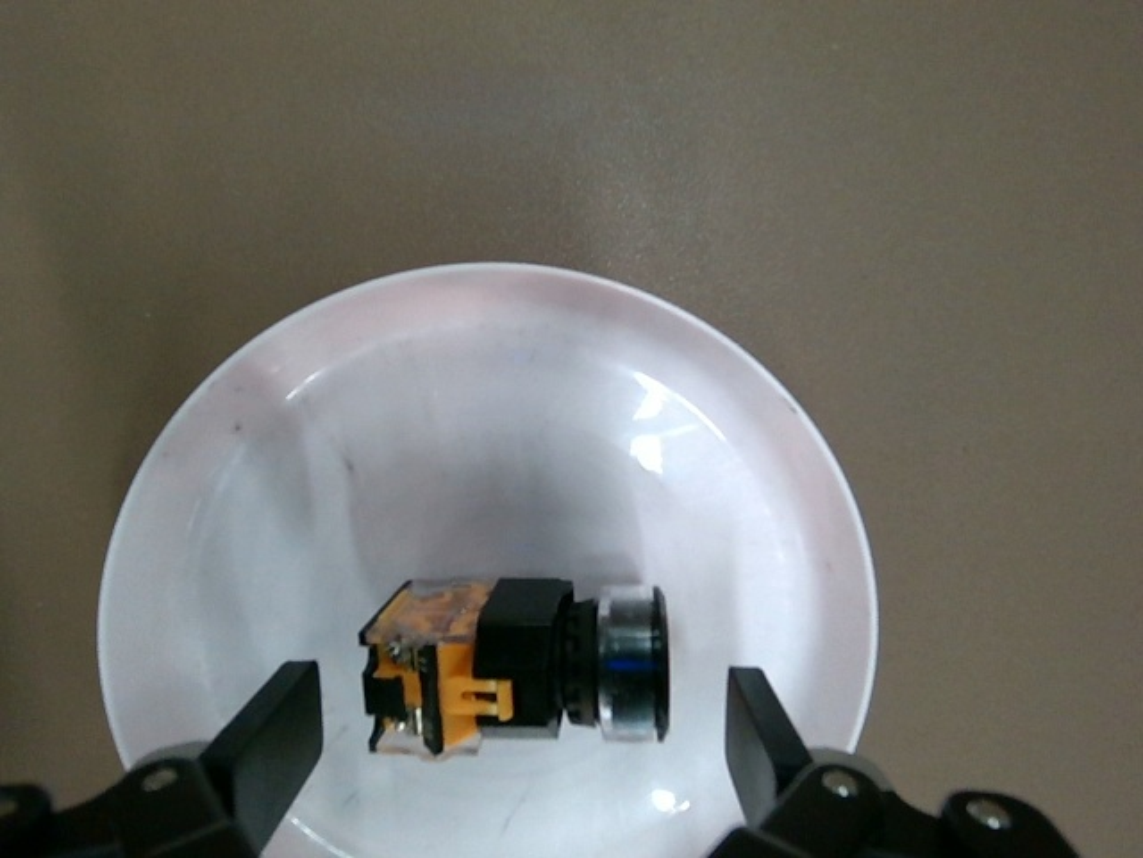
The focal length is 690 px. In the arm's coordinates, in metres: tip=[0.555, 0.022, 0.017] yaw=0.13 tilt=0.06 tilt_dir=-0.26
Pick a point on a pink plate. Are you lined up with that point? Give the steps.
Pink plate: at (465, 413)
Going straight down, the gripper lands at: (530, 683)
Error right in the picture ≈ -0.014 m
Error up in the picture ≈ 0.062 m
Picture right, in the arm's axes = (cos(yaw), sin(yaw)) = (cos(0.13), sin(0.13)) = (0.992, 0.130)
Picture up, in the arm's axes = (-sin(yaw), cos(yaw)) = (-0.130, 0.992)
Move = error right × picture right + error up × picture up = -0.014 × (0.992, 0.130) + 0.062 × (-0.130, 0.992) = (-0.022, 0.060) m
Target = tip + move = (0.555, 0.022) + (-0.022, 0.060) = (0.533, 0.082) m
Length of the move = √((-0.022)² + 0.060²) = 0.064 m
Lined up (within 0.02 m)? 0.064 ≥ 0.02, so no
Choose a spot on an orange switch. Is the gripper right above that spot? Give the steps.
Orange switch: at (508, 678)
Going straight down, the gripper lands at: (530, 683)
Error right in the picture ≈ -0.005 m
Error up in the picture ≈ 0.010 m
Picture right, in the arm's axes = (cos(yaw), sin(yaw)) = (cos(0.13), sin(0.13)) = (0.992, 0.130)
Picture up, in the arm's axes = (-sin(yaw), cos(yaw)) = (-0.130, 0.992)
Move = error right × picture right + error up × picture up = -0.005 × (0.992, 0.130) + 0.010 × (-0.130, 0.992) = (-0.006, 0.009) m
Target = tip + move = (0.555, 0.022) + (-0.006, 0.009) = (0.549, 0.031) m
Length of the move = √((-0.006)² + 0.009²) = 0.011 m
Lined up (within 0.02 m)? 0.011 < 0.02, so yes
